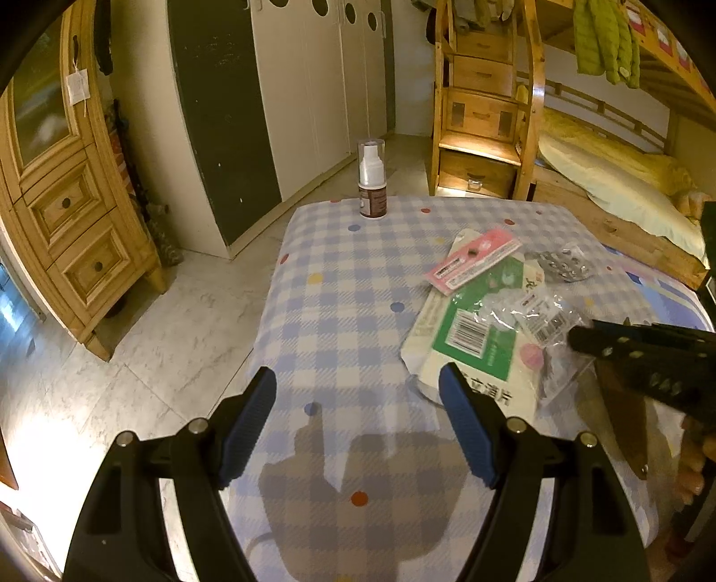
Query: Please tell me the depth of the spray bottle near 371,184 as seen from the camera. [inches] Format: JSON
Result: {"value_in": 11.6}
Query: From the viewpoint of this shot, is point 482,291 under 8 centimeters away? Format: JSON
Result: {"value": false}
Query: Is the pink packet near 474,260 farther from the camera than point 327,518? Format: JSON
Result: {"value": true}
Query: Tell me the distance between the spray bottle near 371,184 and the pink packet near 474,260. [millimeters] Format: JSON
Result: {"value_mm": 150}
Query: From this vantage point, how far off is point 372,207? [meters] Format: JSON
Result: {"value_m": 0.315}
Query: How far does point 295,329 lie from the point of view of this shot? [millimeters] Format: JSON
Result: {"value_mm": 217}
